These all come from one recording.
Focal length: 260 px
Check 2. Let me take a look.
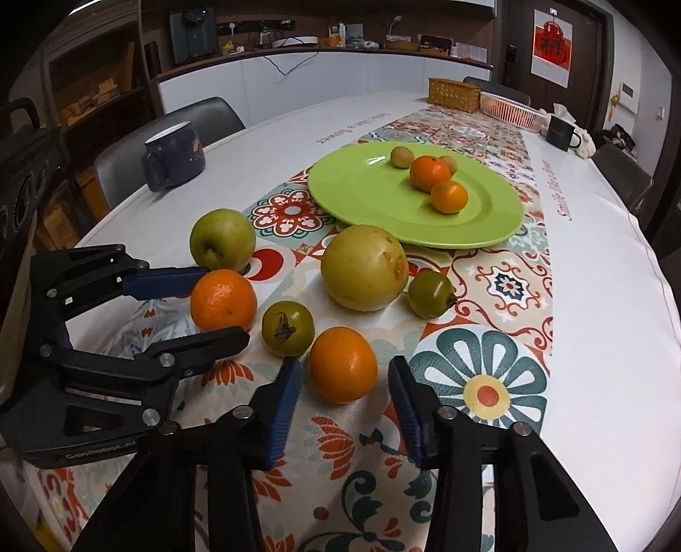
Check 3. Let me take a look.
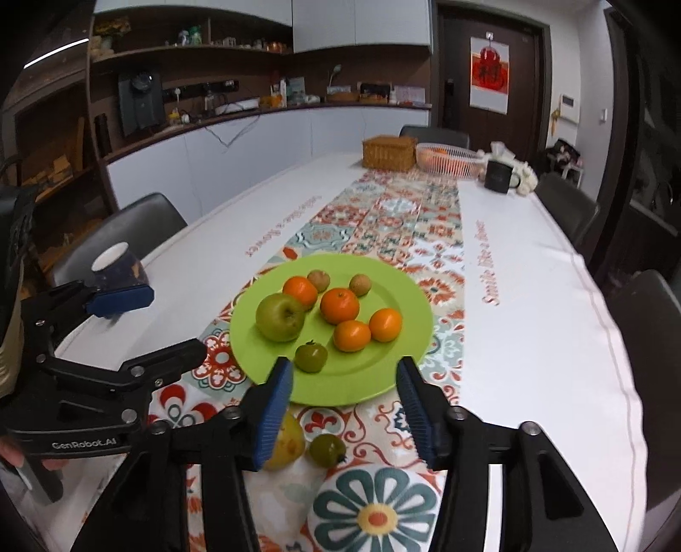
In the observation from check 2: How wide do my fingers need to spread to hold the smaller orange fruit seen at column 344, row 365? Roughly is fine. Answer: Approx. 3 cm
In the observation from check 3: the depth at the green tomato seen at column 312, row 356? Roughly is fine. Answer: Approx. 23 cm
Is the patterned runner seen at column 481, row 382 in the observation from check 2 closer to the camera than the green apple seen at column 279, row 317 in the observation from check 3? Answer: Yes
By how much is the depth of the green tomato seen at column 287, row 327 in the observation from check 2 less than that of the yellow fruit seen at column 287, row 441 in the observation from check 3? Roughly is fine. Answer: 3 cm
